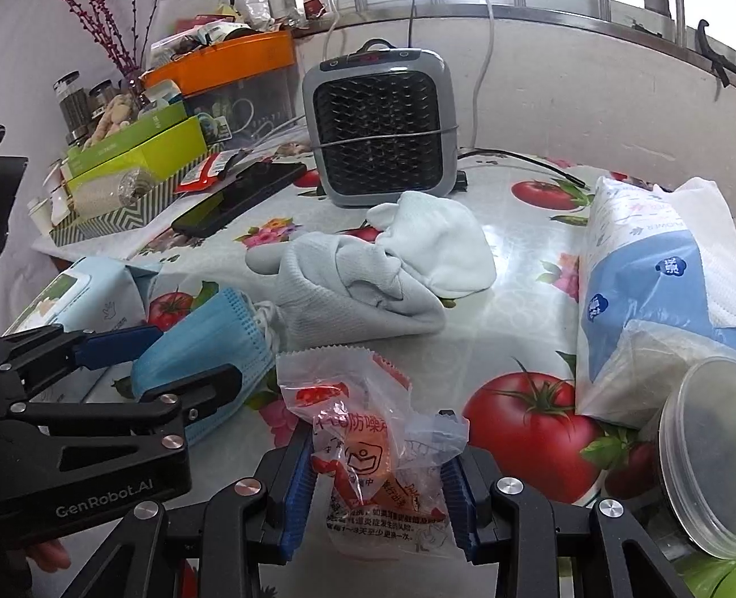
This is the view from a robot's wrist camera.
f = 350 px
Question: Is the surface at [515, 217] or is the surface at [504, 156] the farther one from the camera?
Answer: surface at [504, 156]

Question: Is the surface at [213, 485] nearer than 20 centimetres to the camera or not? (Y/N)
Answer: Y.

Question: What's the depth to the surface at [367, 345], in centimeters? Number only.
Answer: 17.5

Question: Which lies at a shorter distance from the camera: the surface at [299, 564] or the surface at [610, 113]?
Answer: surface at [299, 564]

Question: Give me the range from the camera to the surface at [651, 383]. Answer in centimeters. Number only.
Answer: 9.2

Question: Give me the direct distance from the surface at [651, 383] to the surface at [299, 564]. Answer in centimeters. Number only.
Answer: 14.6

